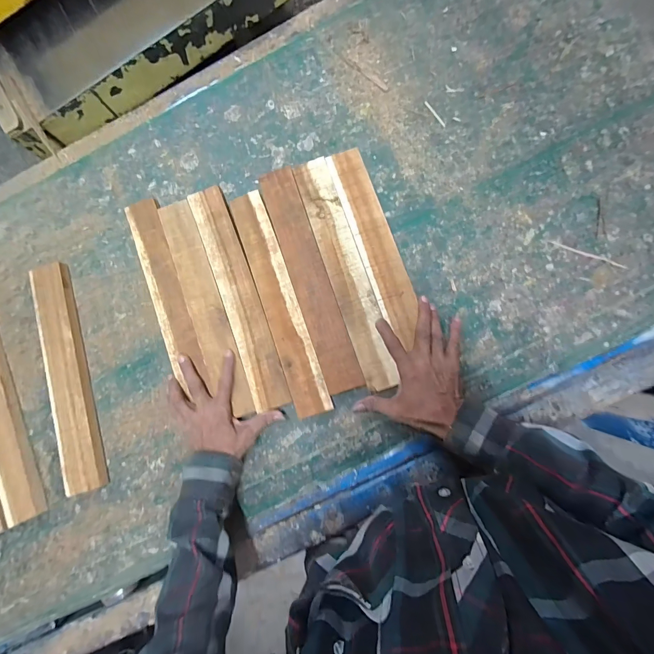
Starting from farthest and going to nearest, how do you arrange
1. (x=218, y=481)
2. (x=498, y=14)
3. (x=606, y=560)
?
(x=498, y=14), (x=218, y=481), (x=606, y=560)

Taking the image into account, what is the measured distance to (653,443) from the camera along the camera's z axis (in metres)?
0.54

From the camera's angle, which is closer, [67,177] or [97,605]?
[97,605]

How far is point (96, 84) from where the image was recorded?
583mm

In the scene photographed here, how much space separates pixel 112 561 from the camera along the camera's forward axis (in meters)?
0.50

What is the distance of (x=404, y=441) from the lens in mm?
501

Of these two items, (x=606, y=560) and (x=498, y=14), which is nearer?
(x=606, y=560)

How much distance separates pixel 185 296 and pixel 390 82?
0.48 meters

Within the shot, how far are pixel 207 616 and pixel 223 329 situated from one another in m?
0.34

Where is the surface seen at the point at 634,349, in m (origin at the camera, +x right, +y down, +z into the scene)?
(0.435, 0.029, 0.500)

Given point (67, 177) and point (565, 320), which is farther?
point (67, 177)

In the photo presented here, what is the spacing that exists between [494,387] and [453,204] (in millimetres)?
283

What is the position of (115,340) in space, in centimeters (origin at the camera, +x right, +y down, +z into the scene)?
(-34.7, 2.0, 53.4)

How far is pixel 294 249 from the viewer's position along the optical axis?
51.2 cm

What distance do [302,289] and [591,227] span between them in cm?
43.8

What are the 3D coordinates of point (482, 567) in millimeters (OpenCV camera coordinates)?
(110, 170, 250)

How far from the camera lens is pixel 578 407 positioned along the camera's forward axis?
1.610ft

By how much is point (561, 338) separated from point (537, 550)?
326mm

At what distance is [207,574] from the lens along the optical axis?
38.0cm

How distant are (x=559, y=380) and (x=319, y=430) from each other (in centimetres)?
34.8

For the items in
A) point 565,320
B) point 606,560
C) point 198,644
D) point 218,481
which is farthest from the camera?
point 565,320

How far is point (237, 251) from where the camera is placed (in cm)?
51.9

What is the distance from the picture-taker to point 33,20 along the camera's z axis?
0.59 metres
